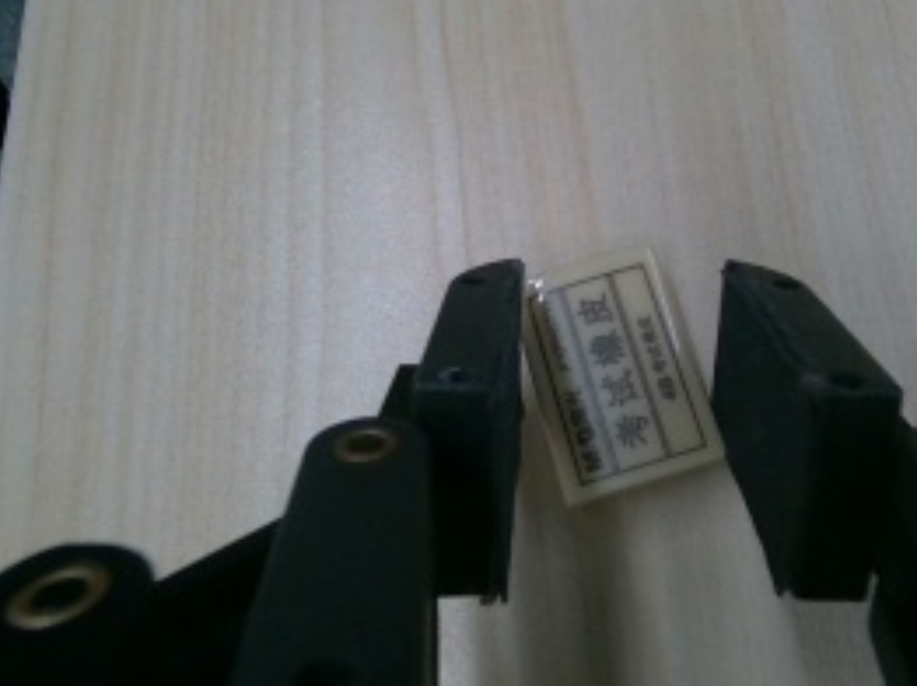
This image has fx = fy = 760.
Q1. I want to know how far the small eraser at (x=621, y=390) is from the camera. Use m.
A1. 0.104 m.

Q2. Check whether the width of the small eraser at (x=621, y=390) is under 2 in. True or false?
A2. true

